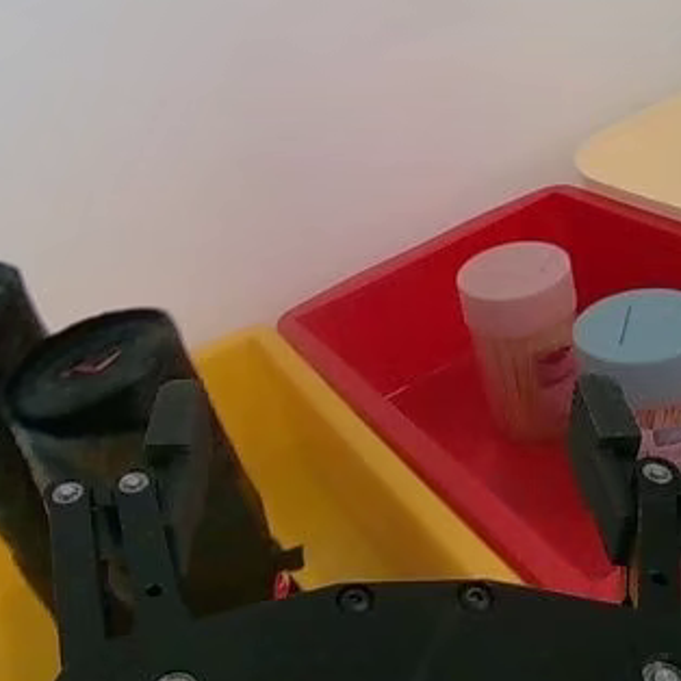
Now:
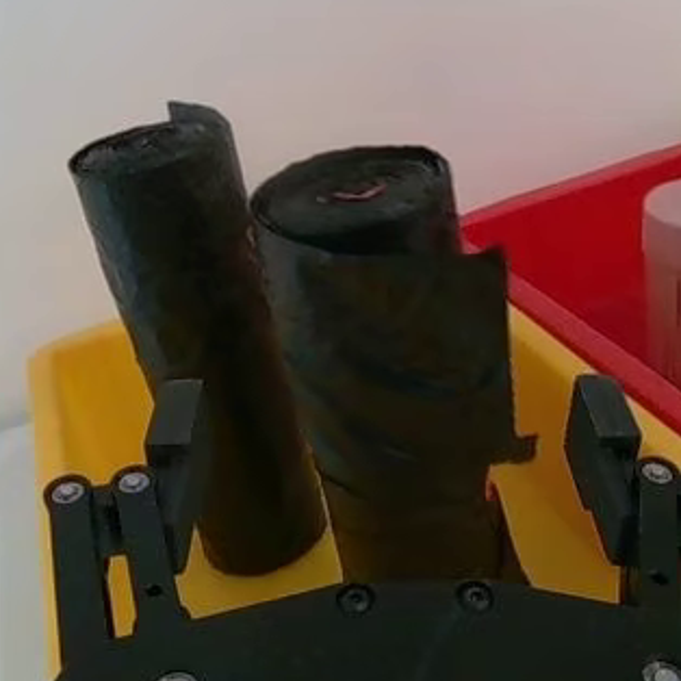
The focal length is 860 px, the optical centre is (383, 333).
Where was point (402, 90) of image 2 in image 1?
[247, 183]
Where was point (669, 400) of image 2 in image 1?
[456, 485]
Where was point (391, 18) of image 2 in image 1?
[225, 121]
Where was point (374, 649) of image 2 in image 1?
on the gripper
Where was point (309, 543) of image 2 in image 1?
hidden
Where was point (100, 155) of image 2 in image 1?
out of view
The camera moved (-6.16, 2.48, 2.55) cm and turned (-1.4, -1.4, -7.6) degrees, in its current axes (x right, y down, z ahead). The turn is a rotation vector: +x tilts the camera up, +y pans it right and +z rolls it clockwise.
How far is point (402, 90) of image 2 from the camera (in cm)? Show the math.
Match in image 1: (247, 183)
Lens distortion: small
Corrected for the turn = (247, 183) rotated by (1.4, 1.4, 7.6) degrees = (290, 146)
Shift in x = 290 - 402 = -112 px
Pixels from centre = 290 - 383 = -93 px
Depth = (focal length * move right - pixels from centre * move ahead) / shift = (860 * (-6.16) - (-93) * 2.55) / (-112) = (-5297.6 - (-237.15)) / (-112) = -5060.45 / (-112) = 45.2 cm
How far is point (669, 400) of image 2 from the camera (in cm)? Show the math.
Match in image 1: (456, 485)
Lens distortion: small
Corrected for the turn = (456, 485) rotated by (1.4, 1.4, 7.6) degrees = (457, 473)
Shift in x = 457 - 669 = -212 px
Pixels from centre = 457 - 383 = 74 px
Depth = (focal length * move right - pixels from centre * move ahead) / shift = (860 * (-6.16) - 74 * 2.55) / (-212) = (-5297.6 - 188.7) / (-212) = -5486.3 / (-212) = 25.9 cm
